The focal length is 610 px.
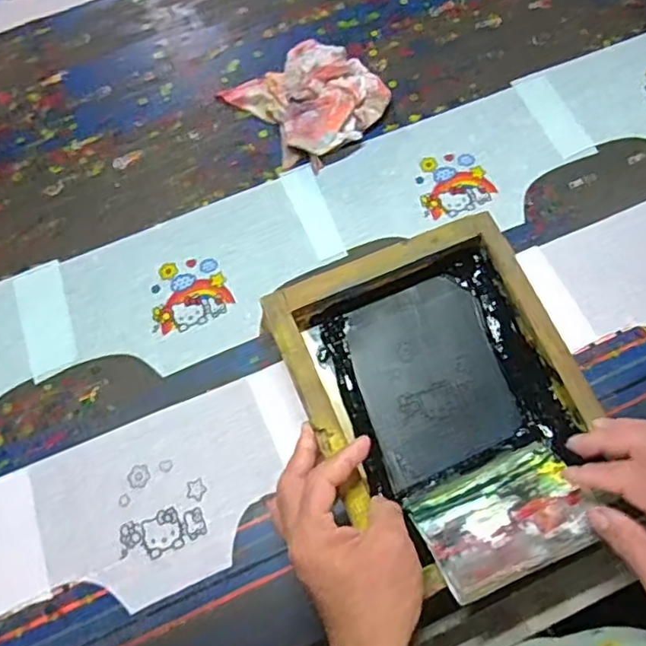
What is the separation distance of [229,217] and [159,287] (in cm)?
10.4

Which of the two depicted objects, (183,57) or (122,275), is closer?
(122,275)

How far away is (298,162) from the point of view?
669 millimetres

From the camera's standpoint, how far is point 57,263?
0.661m

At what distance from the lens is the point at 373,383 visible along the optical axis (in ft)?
1.779

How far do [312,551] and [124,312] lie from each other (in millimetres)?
327

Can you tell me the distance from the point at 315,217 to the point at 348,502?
300 mm

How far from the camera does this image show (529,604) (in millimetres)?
493

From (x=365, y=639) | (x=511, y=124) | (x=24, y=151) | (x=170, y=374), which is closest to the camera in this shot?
(x=365, y=639)

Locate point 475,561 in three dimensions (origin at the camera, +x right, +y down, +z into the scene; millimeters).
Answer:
(110, 170, 432)

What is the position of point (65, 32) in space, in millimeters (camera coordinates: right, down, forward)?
(-323, -369, 796)

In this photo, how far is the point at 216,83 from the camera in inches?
28.78

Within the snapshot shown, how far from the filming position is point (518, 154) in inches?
25.17

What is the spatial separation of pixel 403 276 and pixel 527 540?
24.8cm

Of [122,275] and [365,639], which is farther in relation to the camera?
[122,275]

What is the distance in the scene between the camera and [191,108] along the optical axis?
722mm

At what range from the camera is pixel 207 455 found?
1.835 feet

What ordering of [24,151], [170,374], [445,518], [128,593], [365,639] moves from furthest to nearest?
[24,151], [170,374], [128,593], [445,518], [365,639]

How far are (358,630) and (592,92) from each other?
60.0 cm

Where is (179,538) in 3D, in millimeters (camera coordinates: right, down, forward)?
(-118, 181, 536)

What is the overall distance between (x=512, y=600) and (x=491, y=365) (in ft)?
0.640

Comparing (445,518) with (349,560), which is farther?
(445,518)

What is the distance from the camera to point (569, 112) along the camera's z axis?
65.0 centimetres
